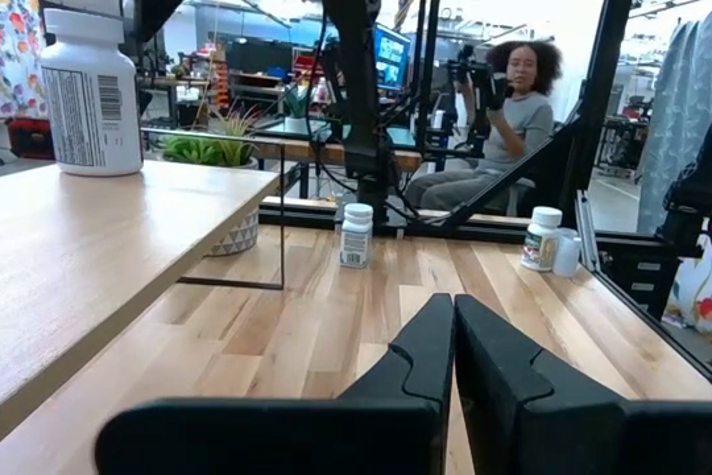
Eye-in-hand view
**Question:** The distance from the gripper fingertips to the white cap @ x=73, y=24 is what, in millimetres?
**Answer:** The white cap @ x=73, y=24 is located 417 mm from the end effector's fingertips.

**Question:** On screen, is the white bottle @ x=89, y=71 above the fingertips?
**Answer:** Yes.

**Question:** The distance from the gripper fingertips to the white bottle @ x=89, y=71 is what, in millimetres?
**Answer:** The white bottle @ x=89, y=71 is located 398 mm from the end effector's fingertips.

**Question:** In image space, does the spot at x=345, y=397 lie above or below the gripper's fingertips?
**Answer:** In the frame, the spot at x=345, y=397 is below the gripper's fingertips.

